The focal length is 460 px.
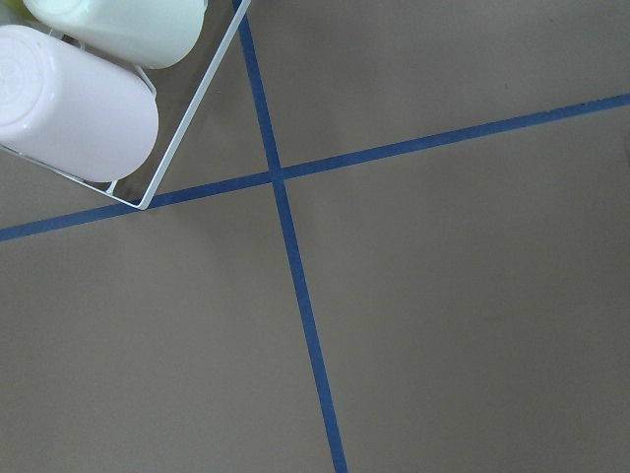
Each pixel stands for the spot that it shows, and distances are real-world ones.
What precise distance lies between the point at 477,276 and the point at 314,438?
0.607 ft

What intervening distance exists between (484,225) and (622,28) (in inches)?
8.34

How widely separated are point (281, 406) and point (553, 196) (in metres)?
0.282

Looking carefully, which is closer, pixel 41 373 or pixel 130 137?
pixel 130 137

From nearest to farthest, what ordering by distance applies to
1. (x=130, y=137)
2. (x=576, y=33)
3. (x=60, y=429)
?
(x=130, y=137) → (x=60, y=429) → (x=576, y=33)

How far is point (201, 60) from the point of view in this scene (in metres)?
0.383

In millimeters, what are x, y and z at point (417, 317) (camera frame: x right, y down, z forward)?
(83, 64, 372)

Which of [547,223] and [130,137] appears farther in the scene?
[547,223]

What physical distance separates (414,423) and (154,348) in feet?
0.713

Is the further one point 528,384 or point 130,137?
point 528,384

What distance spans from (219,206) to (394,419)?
22.2 centimetres

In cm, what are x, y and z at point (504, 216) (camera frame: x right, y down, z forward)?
(15.6, -1.9, 37.9)

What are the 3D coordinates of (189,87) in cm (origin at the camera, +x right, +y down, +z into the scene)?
(-10.5, -12.7, 38.2)

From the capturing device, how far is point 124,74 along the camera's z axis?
270mm

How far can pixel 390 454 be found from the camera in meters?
0.364

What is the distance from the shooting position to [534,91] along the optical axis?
0.387 meters

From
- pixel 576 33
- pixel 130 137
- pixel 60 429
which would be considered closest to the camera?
pixel 130 137

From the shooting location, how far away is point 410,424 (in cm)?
36.6

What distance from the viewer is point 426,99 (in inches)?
15.16

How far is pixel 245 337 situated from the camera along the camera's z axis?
14.54 inches

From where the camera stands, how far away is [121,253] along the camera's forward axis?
1.223 ft

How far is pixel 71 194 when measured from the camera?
0.375 meters

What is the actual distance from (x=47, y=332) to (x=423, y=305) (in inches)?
11.97
